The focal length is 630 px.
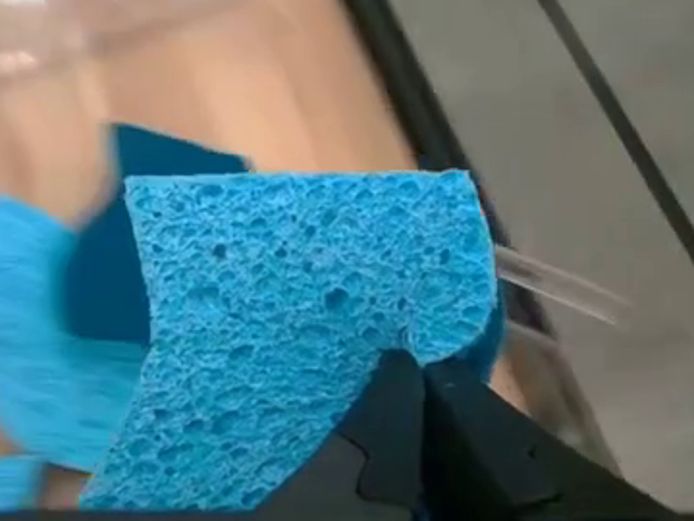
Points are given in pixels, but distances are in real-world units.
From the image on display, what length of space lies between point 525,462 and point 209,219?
0.081 meters

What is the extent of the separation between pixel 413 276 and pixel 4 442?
19.2cm

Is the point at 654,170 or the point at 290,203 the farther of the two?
the point at 654,170

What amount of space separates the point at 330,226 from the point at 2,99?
23.4cm

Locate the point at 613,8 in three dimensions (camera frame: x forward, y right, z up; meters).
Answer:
(1.940, 0.827, 0.778)

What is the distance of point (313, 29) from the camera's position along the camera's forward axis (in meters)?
0.361

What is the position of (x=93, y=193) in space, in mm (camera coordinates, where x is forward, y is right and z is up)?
(285, -115, 30)

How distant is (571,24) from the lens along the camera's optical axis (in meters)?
1.824

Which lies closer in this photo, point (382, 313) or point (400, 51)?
point (382, 313)

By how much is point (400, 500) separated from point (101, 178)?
26.7 cm

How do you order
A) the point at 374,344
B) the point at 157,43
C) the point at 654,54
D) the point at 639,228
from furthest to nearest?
the point at 654,54 > the point at 639,228 > the point at 157,43 > the point at 374,344

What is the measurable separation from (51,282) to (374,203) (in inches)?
6.51

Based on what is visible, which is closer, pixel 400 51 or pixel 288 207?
pixel 288 207

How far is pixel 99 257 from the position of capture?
246 mm

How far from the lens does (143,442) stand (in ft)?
0.356

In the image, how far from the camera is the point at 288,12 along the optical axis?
14.25 inches

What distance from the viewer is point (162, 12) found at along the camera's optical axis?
1.102 feet

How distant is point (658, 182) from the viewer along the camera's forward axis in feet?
5.366

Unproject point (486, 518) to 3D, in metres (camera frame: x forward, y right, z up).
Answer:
(0.065, 0.015, -0.028)

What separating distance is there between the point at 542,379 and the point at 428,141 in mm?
137

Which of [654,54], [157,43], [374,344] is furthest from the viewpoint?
[654,54]

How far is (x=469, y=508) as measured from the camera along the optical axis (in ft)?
0.235

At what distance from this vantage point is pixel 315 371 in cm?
11.3
